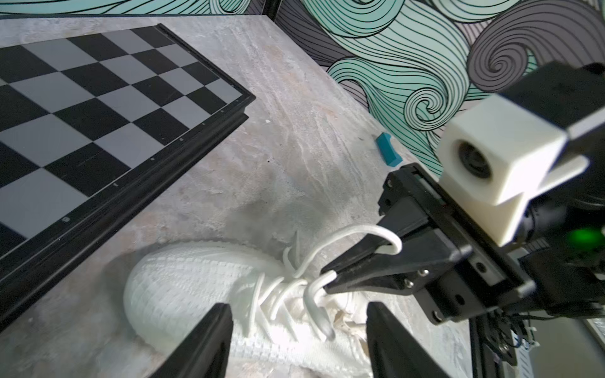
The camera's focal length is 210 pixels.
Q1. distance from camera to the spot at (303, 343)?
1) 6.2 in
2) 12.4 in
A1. 1

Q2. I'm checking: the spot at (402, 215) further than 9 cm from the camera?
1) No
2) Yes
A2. 2

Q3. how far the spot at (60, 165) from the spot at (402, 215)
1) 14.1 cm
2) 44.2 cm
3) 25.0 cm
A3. 3

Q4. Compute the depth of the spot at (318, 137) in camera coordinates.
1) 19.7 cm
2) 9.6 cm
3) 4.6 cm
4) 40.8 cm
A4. 4

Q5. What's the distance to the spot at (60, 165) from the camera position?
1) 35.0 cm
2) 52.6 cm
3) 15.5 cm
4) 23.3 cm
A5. 3

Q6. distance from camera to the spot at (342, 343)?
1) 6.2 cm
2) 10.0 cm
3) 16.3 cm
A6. 3

